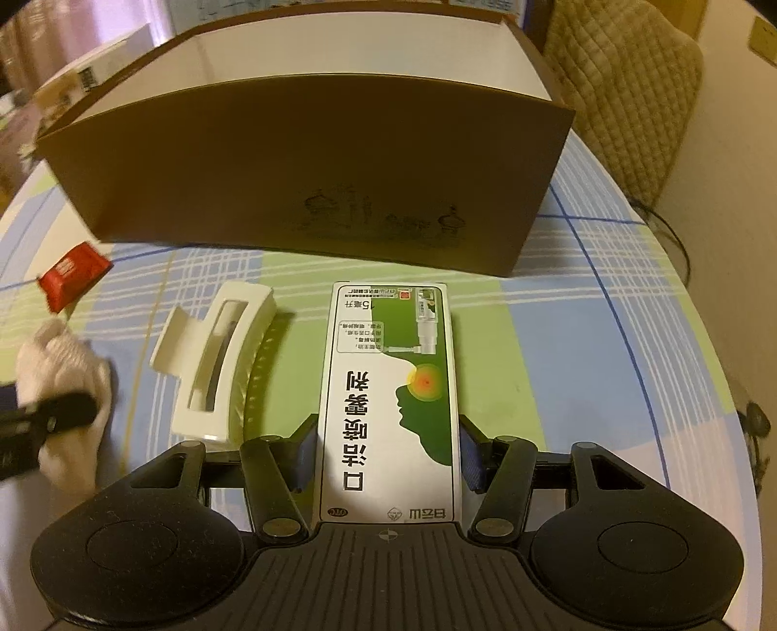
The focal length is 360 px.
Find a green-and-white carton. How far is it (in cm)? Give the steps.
Pixel: (387, 458)
Opposite edges: (320, 402), (456, 402)
Apparent size = 456 − 320 = 136 px
Actual size ≈ 4.8 cm
Depth = focal length × actual size / apparent size = 360 × 4.8 / 136 = 12.7 cm
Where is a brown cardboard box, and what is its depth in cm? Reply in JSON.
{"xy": [368, 130], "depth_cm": 13.9}
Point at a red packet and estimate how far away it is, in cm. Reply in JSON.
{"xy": [82, 266], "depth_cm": 20.7}
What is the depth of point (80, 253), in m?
0.211
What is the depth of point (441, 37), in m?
0.259
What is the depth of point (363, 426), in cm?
12.2
